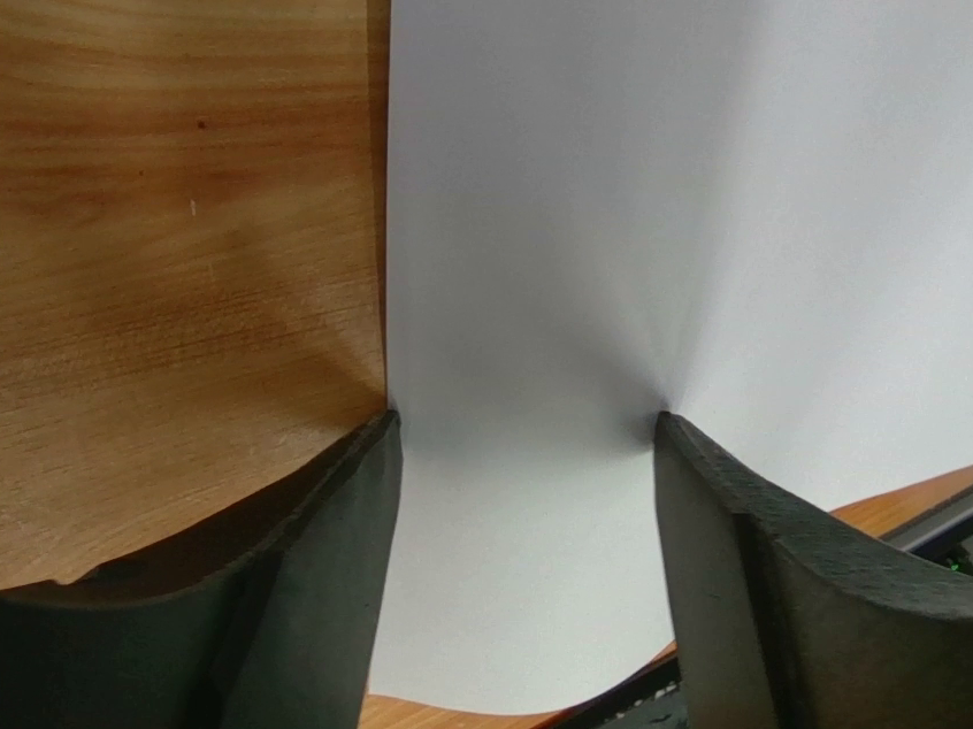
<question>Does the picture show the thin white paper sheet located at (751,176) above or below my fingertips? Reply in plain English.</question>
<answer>The thin white paper sheet located at (751,176) appears above the fingertips in the picture.</answer>
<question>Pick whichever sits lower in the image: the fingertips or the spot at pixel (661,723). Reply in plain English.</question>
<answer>The spot at pixel (661,723) is lower in the image.</answer>
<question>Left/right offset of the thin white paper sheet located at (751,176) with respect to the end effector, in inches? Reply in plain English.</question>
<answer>With respect to the gripper tips, the lateral displacement of the thin white paper sheet located at (751,176) is 1.8 in to the right.</answer>
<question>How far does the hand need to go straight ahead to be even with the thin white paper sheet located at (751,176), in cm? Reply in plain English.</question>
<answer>Depth-wise, along the approach, the thin white paper sheet located at (751,176) lies in front of the fingers by 4.2 cm.</answer>
